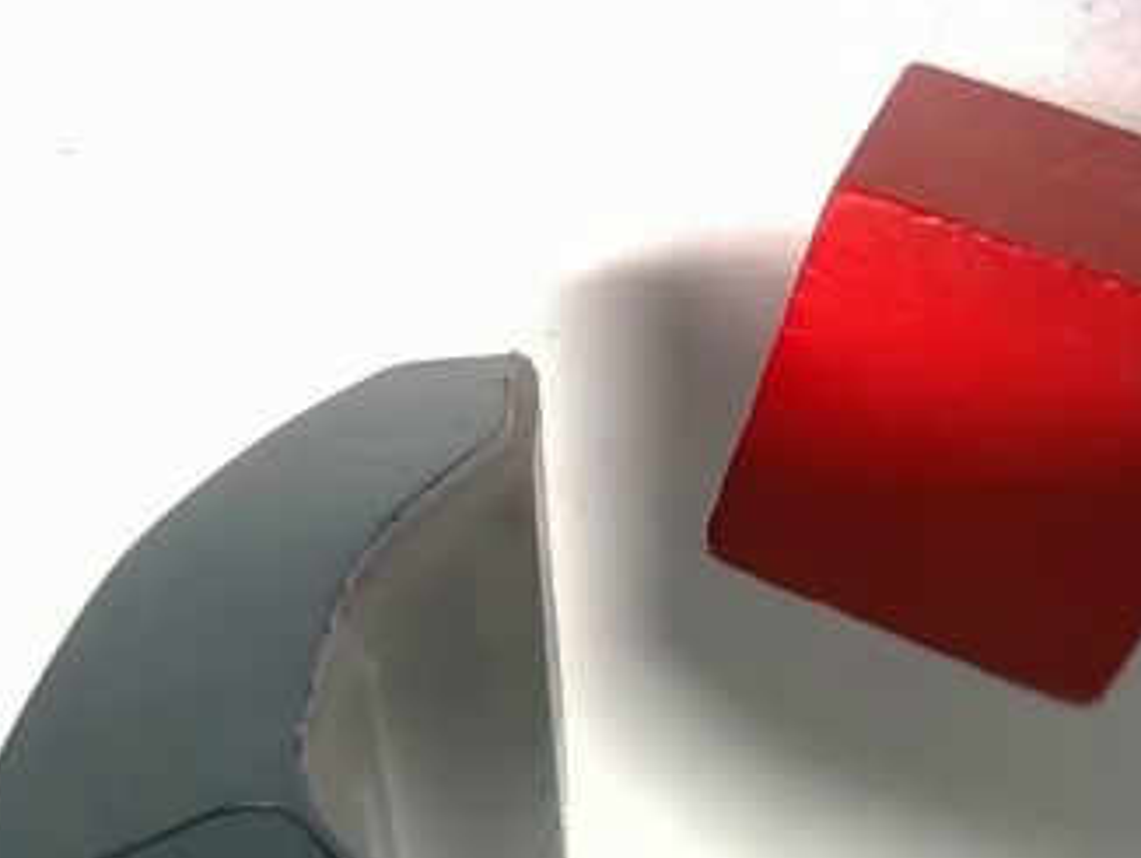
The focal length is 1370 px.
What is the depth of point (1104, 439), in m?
0.11
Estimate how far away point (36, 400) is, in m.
0.22
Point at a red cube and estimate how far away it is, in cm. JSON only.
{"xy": [1009, 390], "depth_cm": 11.4}
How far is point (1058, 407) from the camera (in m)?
0.11
